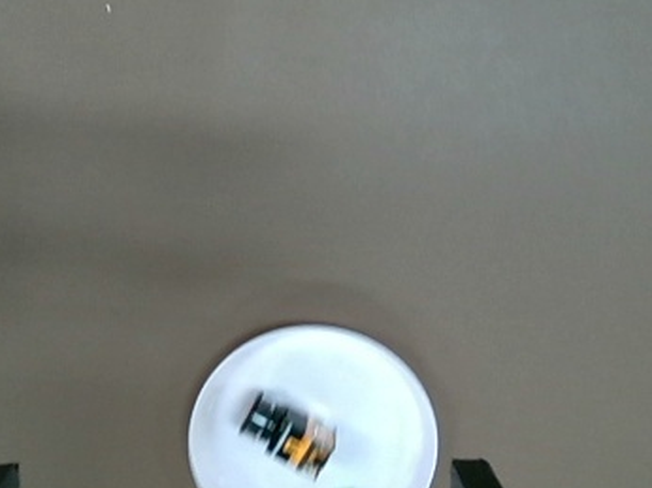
pixel <447, 436> depth	57 cm
pixel <596, 351> camera depth	55 cm
pixel <596, 351> to the switch at <294, 434> straight line	23 cm
the plate at <383, 375>–pixel <547, 319> distance	13 cm
the plate at <383, 375> depth from viewpoint	55 cm
